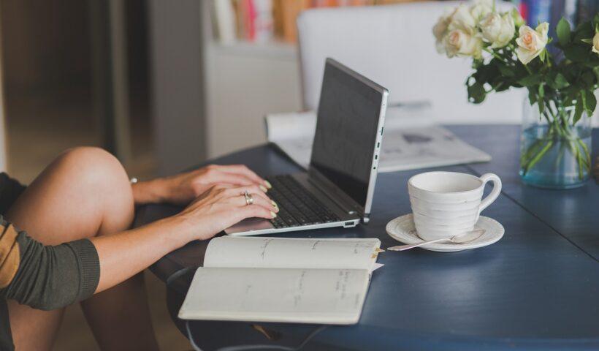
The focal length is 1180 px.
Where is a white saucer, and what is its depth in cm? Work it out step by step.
Location: (411, 235)
Edges: (386, 231), (502, 235)
Apparent size = sqrt((502 - 386)**2 + (235 - 231)**2) = 116 px
Physical size ~ 14.9 cm
Depth = focal length * physical size / apparent size = 1180 * 14.9 / 116 = 151.6 cm
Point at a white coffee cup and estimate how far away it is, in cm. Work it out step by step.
Location: (448, 202)
Edges: (412, 213), (500, 186)
Apparent size = sqrt((500 - 412)**2 + (213 - 186)**2) = 92 px
Physical size ~ 11.6 cm
Depth = focal length * physical size / apparent size = 1180 * 11.6 / 92 = 148.8 cm
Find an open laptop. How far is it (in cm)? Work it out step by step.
Location: (332, 161)
Edges: (295, 229), (372, 82)
Apparent size = sqrt((372 - 295)**2 + (229 - 82)**2) = 166 px
Physical size ~ 23.3 cm
Depth = focal length * physical size / apparent size = 1180 * 23.3 / 166 = 165.6 cm
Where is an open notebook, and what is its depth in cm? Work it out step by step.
Location: (283, 280)
Edges: (189, 287), (379, 265)
Apparent size = sqrt((379 - 189)**2 + (287 - 265)**2) = 191 px
Physical size ~ 22.2 cm
Depth = focal length * physical size / apparent size = 1180 * 22.2 / 191 = 137.2 cm
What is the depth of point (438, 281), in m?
1.403
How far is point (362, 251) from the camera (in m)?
1.433
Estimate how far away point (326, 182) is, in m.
1.735
